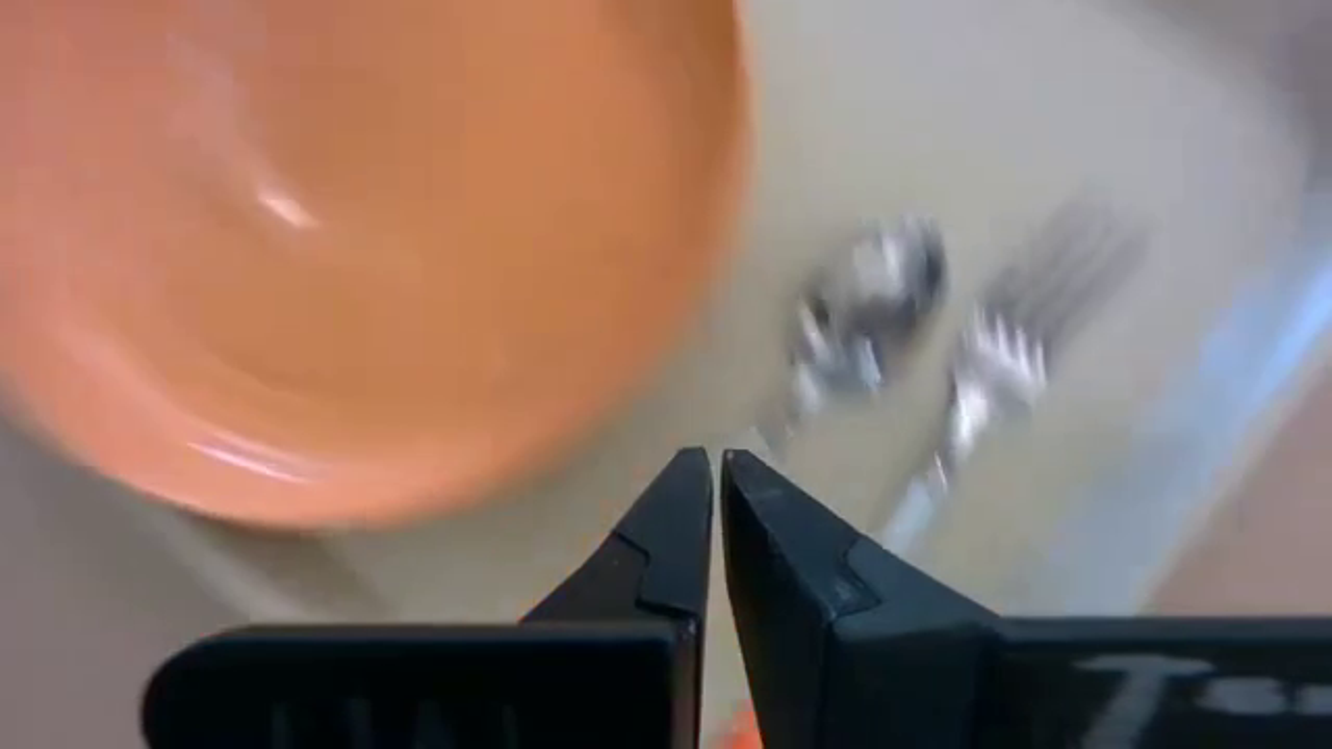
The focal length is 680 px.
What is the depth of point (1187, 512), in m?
0.207
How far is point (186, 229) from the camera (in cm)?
21.4
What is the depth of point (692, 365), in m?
0.212
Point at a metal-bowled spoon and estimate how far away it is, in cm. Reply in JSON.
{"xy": [871, 294], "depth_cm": 21.4}
